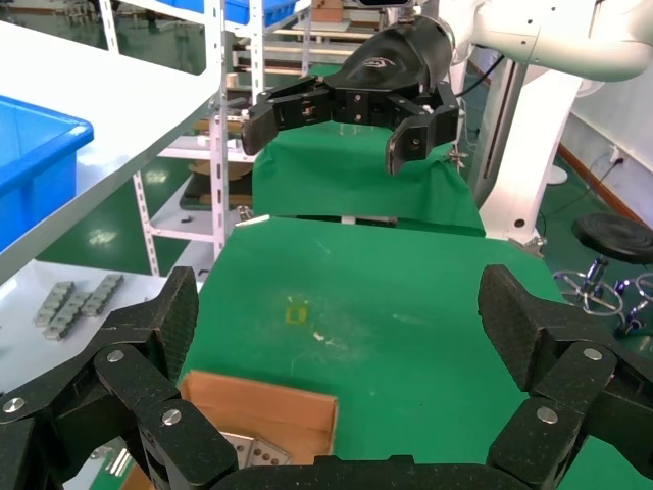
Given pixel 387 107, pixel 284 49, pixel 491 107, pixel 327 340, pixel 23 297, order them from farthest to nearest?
pixel 284 49, pixel 491 107, pixel 23 297, pixel 327 340, pixel 387 107

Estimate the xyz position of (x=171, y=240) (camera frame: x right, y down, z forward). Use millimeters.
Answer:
(-797, -24, 2245)

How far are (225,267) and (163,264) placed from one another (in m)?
1.444

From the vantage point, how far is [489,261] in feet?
2.751

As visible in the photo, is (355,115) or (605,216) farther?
(605,216)

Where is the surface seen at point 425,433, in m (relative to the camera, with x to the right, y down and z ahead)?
(0.118, 0.225, 0.531)

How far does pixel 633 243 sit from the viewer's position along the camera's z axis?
5.666 feet

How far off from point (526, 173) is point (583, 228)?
30.6 centimetres

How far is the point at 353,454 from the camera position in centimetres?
49.8

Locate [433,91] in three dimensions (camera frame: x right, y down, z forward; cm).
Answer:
(8.3, -12.0, 35.2)

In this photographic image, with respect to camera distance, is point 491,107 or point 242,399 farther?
point 491,107

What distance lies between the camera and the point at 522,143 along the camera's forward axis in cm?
178.4

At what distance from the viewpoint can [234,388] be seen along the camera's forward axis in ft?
1.643

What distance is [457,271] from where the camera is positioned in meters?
0.808

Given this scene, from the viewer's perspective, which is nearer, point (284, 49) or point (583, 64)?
point (583, 64)

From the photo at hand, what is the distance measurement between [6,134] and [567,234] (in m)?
2.812

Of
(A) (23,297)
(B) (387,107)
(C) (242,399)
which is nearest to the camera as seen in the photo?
(B) (387,107)

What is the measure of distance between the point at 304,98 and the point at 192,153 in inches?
47.65

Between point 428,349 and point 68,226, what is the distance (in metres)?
0.489

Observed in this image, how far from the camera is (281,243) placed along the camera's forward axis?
838 mm

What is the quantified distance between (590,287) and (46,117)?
7.002 feet

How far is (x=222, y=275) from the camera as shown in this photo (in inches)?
29.46

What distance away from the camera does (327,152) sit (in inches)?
51.93
